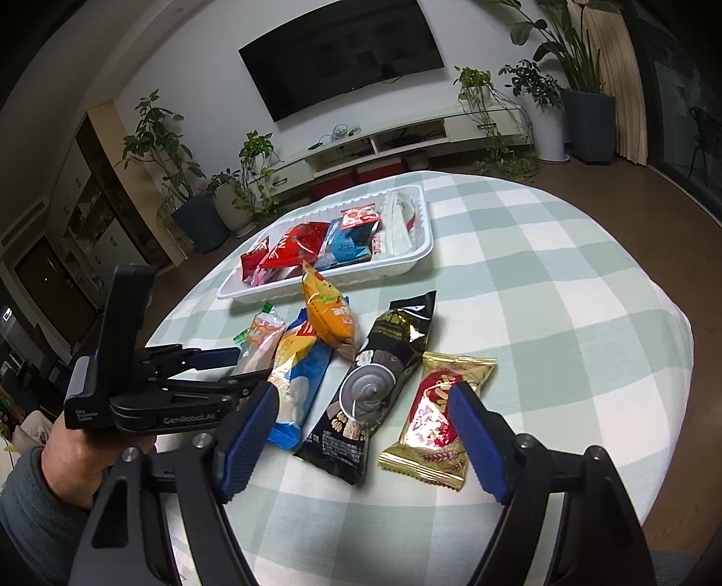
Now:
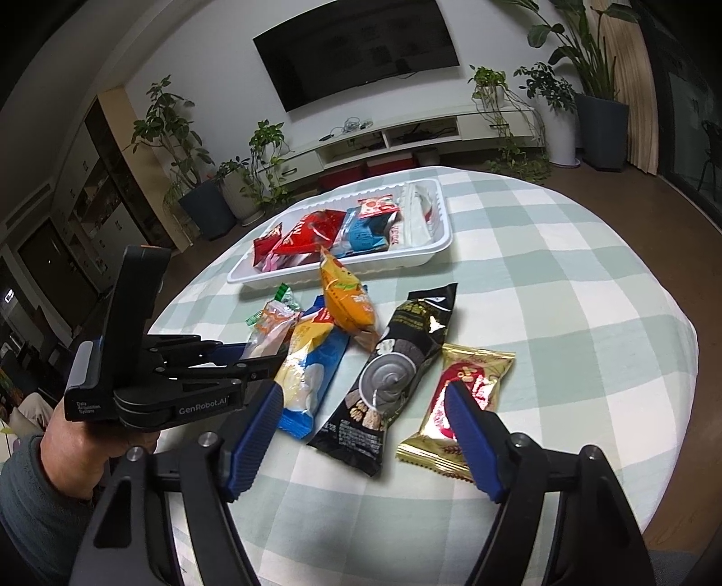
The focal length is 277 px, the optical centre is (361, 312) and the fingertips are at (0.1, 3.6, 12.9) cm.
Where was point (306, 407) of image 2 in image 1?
[292, 419]
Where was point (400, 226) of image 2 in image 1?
[382, 235]
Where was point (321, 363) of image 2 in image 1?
[306, 376]
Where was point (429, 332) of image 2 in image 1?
[409, 342]
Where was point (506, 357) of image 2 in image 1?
[486, 363]
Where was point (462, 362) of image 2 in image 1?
[441, 370]
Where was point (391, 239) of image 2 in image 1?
[373, 248]
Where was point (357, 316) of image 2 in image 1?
[337, 329]
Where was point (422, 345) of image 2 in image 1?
[401, 355]
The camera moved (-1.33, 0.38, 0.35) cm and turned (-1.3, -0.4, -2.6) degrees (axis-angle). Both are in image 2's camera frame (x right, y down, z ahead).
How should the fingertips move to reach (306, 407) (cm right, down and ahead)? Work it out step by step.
In image 1: (292, 419)
Lens distortion: too large to triangulate
Depth by eye ~ 17.3 cm
Right of the camera ~ -3.7 cm
Down from the camera ~ 6.3 cm
Offset = (right, down, depth) - fingertips = (-3.7, 6.3, 17.3) - (0.1, 3.6, 12.9) = (-3.8, 2.7, 4.4) cm
Would closing now pinch that exact spot? no
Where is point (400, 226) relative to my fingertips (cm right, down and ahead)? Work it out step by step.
In image 1: (382, 235)
Lens distortion: too large to triangulate
Depth by eye ~ 28.2 cm
Right of the camera ~ 4.1 cm
Down from the camera ~ -9.1 cm
Offset = (right, down, depth) - fingertips = (4.1, -9.1, 28.2) - (0.1, 3.6, 12.9) = (4.0, -12.7, 15.3) cm
Would closing now pinch that exact spot? no
